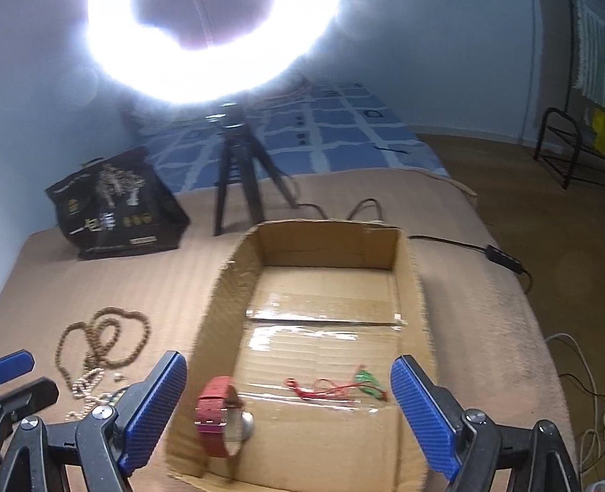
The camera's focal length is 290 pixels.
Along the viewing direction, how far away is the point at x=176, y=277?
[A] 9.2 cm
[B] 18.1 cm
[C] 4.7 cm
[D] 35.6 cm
D
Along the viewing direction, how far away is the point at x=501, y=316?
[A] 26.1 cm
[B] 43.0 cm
A
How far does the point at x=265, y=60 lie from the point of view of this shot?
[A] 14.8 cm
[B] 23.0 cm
B
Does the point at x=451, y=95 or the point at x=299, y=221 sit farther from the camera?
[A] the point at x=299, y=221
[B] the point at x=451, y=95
B
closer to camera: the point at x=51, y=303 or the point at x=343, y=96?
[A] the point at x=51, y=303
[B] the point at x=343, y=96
A
